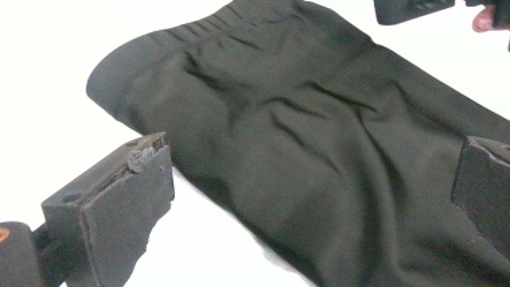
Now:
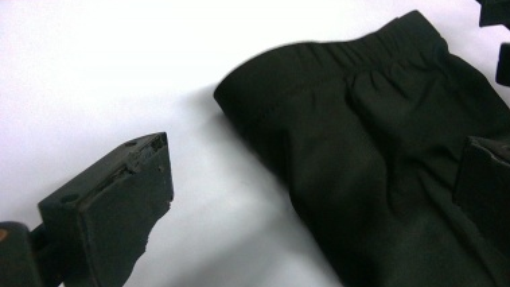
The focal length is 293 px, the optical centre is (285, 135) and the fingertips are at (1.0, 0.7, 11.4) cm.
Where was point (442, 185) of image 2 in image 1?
[299, 111]
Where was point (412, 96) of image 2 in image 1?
[267, 46]
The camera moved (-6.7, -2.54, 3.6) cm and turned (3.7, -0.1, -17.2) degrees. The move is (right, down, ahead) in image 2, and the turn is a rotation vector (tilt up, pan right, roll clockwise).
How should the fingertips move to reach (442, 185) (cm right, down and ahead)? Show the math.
Match in image 1: (299, 111)
Lens distortion: small
Without the rotation = (299, 111) rotated by (-3.7, 0.1, 17.2) degrees = (303, 135)
Parallax in x = 303 - 442 = -139 px
Pixels from centre = 303 - 285 = 18 px
Depth = (focal length * move right - pixels from centre * move ahead) / parallax = (293 * (-6.7) - 18 * 3.6) / (-139) = (-1963.1 - 64.8) / (-139) = -2027.9 / (-139) = 14.6 cm
Right of the camera = (x - centre x) * depth / focal length = (442 - 285) * 14.6 / 293 = 7.8 cm
Down from the camera = (y - centre y) * depth / focal length = (185 - 135) * 14.6 / 293 = 2.5 cm
Offset = (right, down, depth) - fingertips = (7.8, 2.5, 14.6) - (1.0, 0.7, 11.4) = (6.8, 1.8, 3.2) cm
Between the fingers? no
